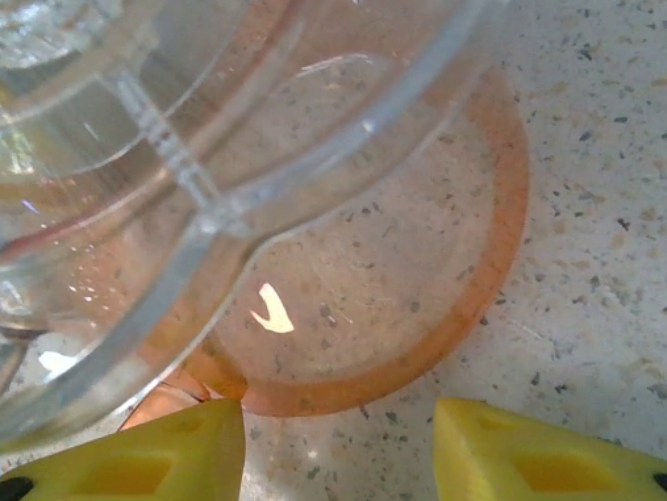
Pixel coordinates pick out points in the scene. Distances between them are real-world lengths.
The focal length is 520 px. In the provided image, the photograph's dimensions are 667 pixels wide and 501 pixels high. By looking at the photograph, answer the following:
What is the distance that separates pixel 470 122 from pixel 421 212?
0.03 m

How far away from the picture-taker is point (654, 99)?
11.5 cm

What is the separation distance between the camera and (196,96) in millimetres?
159

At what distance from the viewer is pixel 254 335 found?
132 mm

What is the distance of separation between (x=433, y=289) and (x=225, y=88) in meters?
0.09

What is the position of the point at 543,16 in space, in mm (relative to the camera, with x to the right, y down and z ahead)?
(54, -60, 129)

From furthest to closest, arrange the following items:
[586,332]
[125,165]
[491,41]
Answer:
[125,165] > [491,41] > [586,332]

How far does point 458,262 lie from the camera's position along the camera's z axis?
12.0 cm

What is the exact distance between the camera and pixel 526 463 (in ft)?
0.23

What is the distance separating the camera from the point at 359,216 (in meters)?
0.13

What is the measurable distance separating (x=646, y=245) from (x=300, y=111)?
9.2 cm

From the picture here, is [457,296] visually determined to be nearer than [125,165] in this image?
Yes

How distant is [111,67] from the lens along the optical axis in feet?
0.57

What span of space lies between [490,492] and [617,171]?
82 millimetres

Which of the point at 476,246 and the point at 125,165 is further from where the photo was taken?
the point at 125,165

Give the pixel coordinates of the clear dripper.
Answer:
(105, 111)

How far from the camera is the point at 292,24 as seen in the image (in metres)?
0.15

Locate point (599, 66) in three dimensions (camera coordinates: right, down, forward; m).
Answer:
(0.063, -0.044, 0.121)
